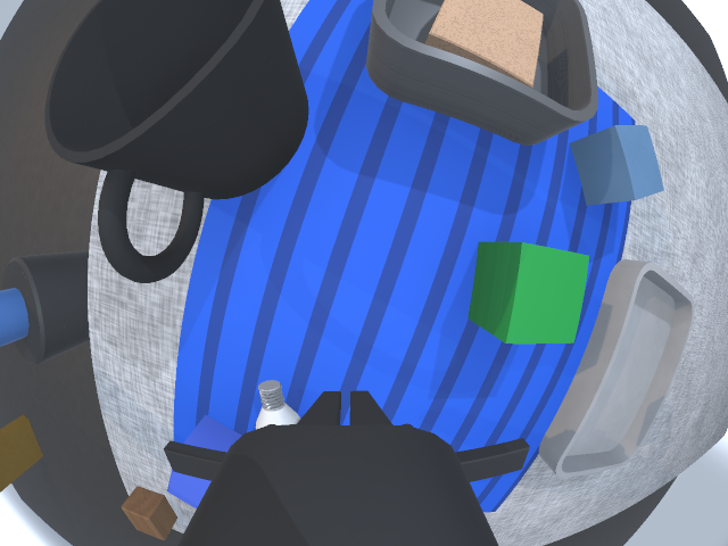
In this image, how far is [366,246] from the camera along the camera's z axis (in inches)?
5.45

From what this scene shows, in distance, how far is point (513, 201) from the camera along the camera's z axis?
0.458 feet

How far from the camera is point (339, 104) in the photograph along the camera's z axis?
0.426 feet

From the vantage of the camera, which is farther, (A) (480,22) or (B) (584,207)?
(B) (584,207)

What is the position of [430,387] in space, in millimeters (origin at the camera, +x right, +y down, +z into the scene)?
(37, 63, 148)

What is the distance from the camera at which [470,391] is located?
150mm

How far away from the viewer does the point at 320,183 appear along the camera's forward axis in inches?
5.27

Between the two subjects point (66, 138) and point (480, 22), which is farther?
point (480, 22)

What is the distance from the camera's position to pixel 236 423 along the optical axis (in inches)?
5.72

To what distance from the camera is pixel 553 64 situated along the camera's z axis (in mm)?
121

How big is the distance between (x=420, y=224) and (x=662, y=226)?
22.6 cm

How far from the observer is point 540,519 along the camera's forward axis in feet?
0.577

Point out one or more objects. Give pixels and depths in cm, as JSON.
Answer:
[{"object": "mug", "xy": [196, 129], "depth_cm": 5.9}, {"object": "cube", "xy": [617, 165], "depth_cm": 10.7}, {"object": "bulb", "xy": [274, 406], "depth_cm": 12.7}, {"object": "tray", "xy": [481, 85], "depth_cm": 9.7}, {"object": "box", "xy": [490, 34], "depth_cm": 9.3}, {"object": "block", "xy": [528, 292], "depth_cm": 10.3}]

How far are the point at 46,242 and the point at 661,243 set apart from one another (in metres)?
1.909

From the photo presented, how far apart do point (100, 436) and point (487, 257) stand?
6.123ft

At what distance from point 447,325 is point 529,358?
0.062 m

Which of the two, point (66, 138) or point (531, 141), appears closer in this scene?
point (66, 138)

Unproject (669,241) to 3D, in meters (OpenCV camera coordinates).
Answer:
(0.269, -0.028, 0.151)
